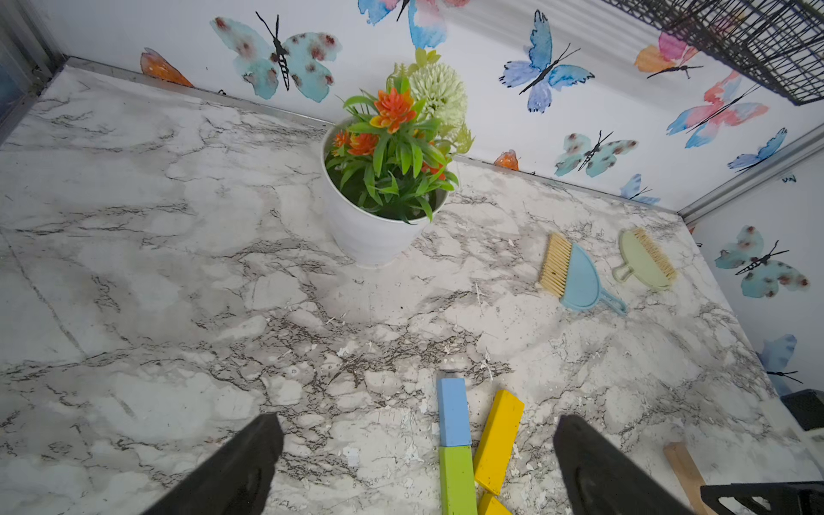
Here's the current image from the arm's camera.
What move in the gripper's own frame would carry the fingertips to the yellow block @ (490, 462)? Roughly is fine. Right by 8 cm, down by 21 cm, forward by 11 cm
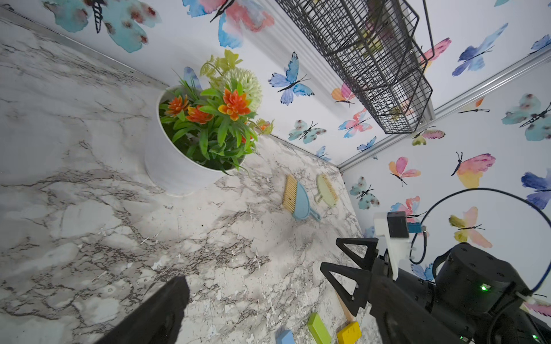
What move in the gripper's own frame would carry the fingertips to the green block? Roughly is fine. Right by 8 cm, down by 36 cm, forward by 16 cm
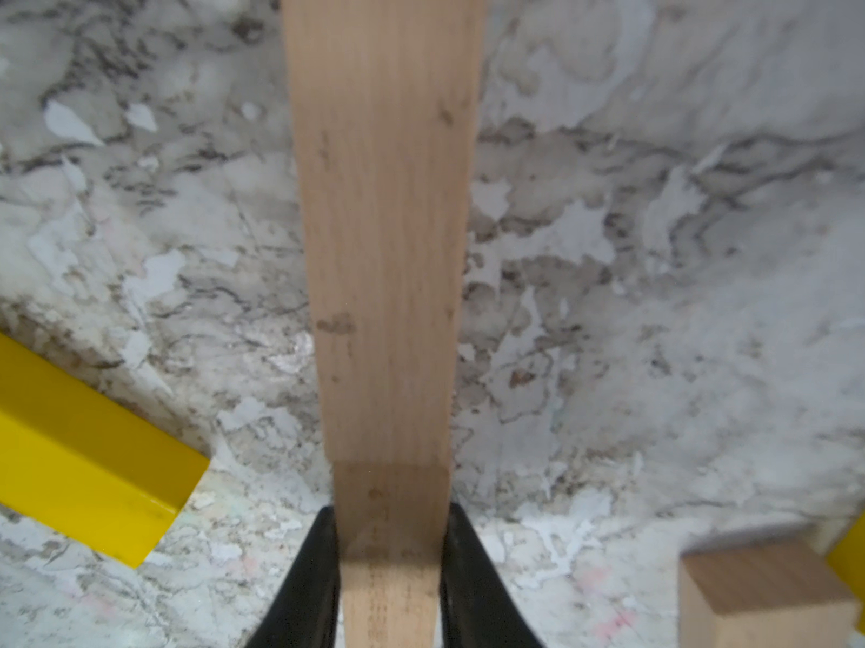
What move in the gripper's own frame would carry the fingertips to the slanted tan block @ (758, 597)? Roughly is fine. Right by 9 cm, down by 1 cm, back by 1 cm
